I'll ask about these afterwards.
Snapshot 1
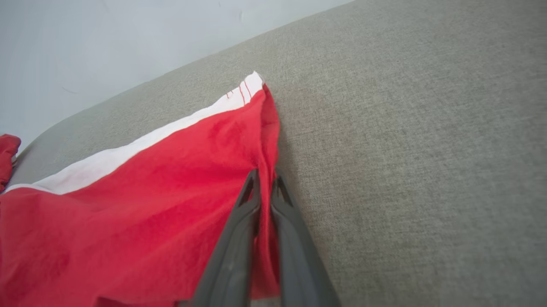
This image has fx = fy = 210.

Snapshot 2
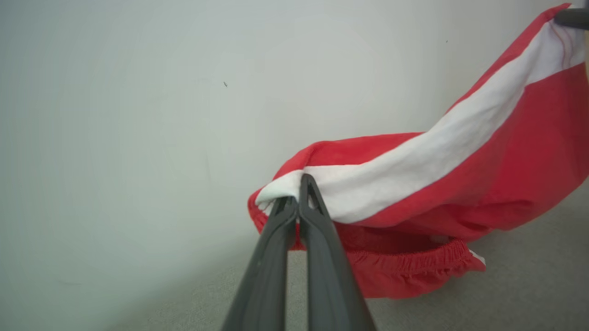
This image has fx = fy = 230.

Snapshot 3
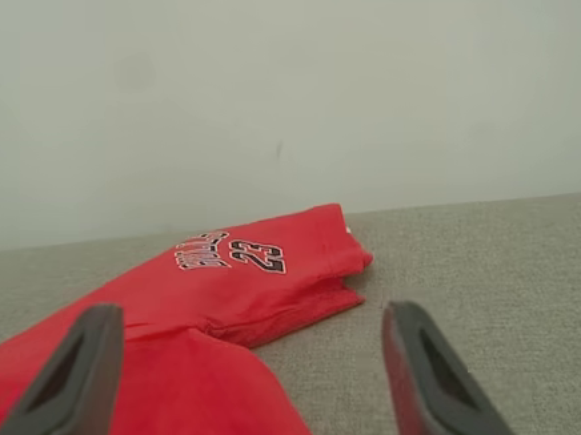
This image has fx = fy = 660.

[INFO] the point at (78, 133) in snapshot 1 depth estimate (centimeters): 27.9
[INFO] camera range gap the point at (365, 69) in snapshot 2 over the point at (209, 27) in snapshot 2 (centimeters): 15.5
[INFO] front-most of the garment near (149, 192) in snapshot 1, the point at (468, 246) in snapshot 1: point at (468, 246) in snapshot 1
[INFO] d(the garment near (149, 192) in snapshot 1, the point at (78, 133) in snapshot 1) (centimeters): 22.9
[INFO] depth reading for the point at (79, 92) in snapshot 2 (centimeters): 27.9
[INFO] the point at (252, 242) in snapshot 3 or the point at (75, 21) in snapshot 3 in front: point at (252, 242) in snapshot 3
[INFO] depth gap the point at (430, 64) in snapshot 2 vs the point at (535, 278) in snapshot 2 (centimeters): 35.2
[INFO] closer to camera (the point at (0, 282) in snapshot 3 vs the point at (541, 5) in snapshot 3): point at (0, 282) in snapshot 3
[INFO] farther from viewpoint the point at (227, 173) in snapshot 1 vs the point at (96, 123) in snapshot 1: point at (96, 123) in snapshot 1
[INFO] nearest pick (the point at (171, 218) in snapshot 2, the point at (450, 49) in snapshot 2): point at (171, 218) in snapshot 2
